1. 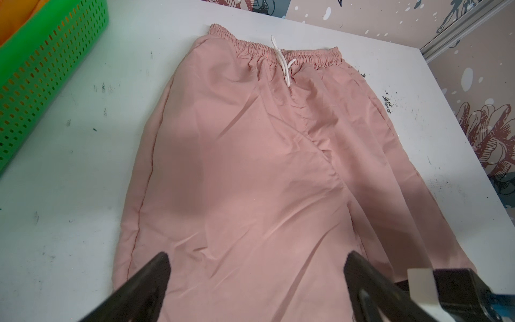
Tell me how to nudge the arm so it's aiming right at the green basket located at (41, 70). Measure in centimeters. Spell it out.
Left twenty-three centimetres and up eight centimetres
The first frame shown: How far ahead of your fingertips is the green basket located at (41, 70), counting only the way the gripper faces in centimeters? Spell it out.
Fifteen centimetres
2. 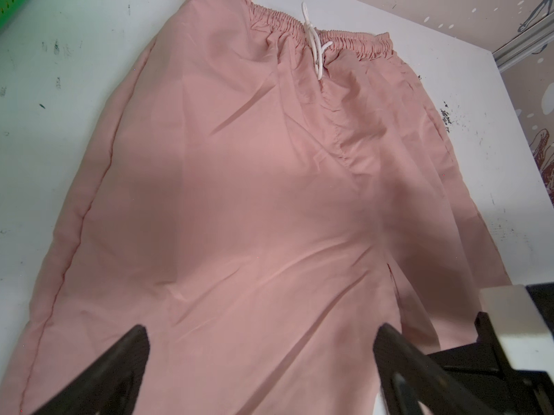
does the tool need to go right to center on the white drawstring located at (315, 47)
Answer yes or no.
Yes
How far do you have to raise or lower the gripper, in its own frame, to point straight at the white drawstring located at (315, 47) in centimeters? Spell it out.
Up twelve centimetres
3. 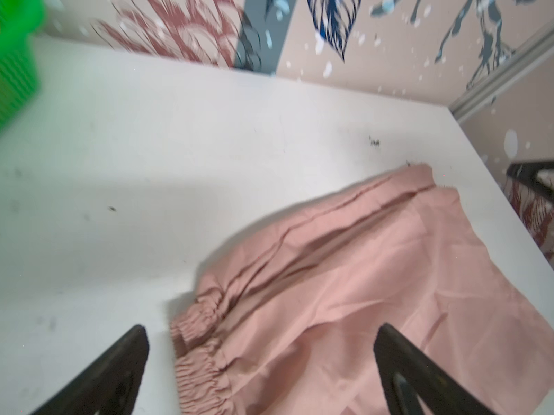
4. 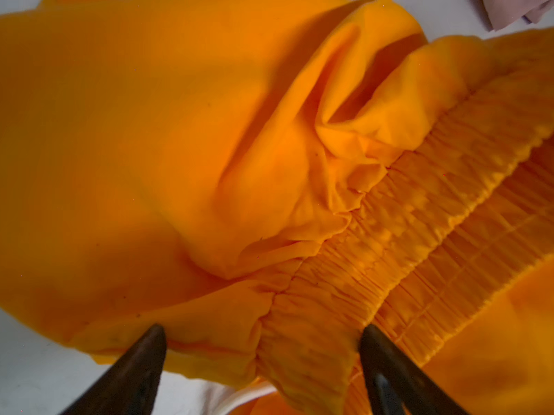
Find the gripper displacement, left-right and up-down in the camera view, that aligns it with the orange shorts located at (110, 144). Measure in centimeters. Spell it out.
Left seven centimetres and up six centimetres
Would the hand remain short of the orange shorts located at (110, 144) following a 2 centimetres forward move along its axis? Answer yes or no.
Yes
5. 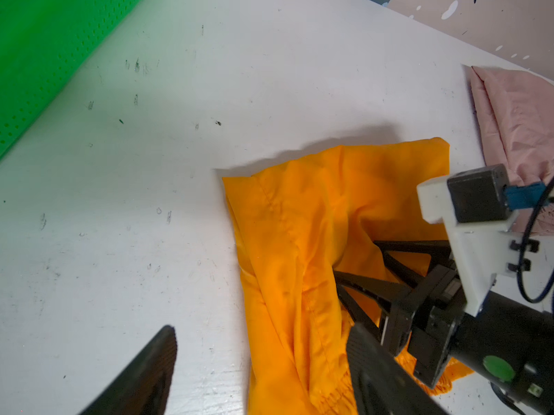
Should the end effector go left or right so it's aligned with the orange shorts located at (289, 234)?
Right
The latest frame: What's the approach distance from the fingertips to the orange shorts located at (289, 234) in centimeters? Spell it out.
Twelve centimetres
